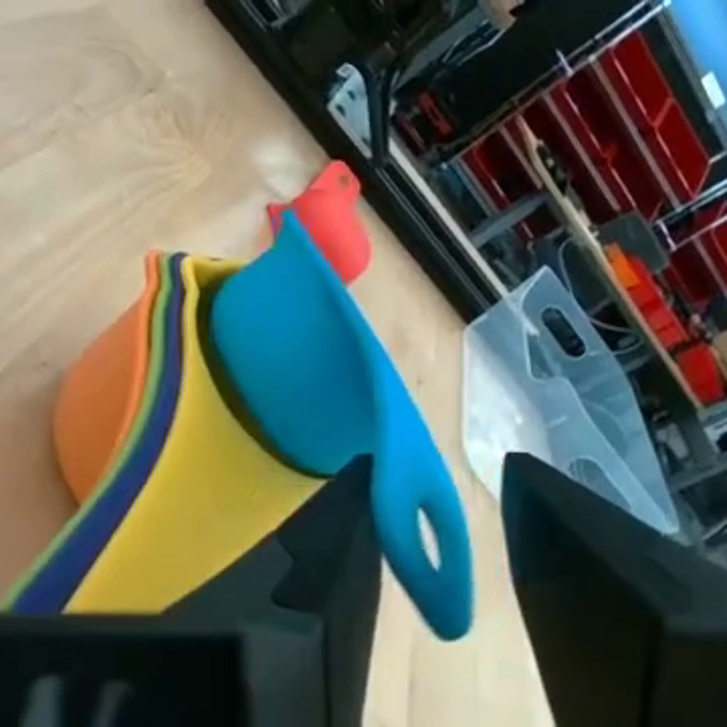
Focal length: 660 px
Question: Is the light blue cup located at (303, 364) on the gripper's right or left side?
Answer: Left.

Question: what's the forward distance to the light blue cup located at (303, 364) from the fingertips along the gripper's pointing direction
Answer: 3.8 cm.

